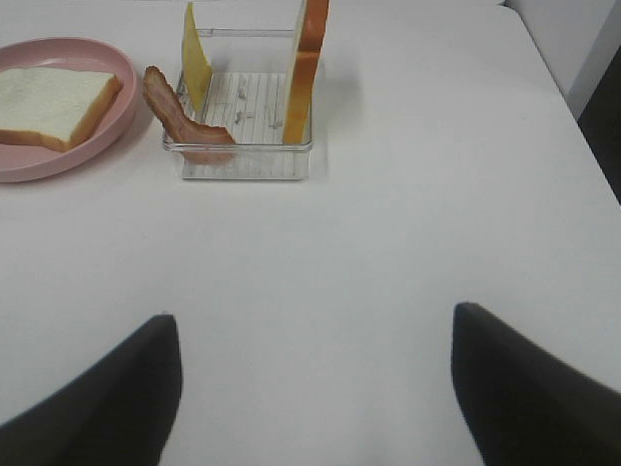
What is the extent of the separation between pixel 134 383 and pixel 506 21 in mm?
691

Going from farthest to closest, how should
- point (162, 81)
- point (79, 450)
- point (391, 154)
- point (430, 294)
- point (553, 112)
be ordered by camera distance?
point (553, 112)
point (391, 154)
point (162, 81)
point (430, 294)
point (79, 450)

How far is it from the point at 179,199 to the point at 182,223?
2.9 cm

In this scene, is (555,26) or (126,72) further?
(555,26)

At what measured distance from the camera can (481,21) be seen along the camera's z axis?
25.35 inches

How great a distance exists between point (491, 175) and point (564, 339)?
0.17 meters

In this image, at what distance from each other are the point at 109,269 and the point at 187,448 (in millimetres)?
159

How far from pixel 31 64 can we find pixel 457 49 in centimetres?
49.4

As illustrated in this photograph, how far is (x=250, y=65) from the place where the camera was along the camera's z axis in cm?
57.0

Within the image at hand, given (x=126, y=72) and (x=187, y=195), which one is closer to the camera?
(x=187, y=195)

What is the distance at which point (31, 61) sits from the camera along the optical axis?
556 millimetres

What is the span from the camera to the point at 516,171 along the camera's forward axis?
48.1 centimetres

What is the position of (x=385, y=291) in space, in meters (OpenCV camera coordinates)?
(0.059, 0.046, 0.397)

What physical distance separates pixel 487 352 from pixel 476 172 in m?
0.41

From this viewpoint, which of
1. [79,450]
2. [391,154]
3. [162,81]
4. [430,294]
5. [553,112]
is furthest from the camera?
[553,112]

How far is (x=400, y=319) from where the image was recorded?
382 mm

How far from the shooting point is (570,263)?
0.42 metres

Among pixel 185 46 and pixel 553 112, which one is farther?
pixel 553 112

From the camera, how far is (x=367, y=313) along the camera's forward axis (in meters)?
0.39

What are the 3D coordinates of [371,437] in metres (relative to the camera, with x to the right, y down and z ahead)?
(0.039, 0.131, 0.329)

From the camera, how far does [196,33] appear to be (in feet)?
1.72

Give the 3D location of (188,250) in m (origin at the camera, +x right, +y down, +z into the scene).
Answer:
(-0.102, 0.014, 0.420)

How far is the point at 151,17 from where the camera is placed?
638 millimetres
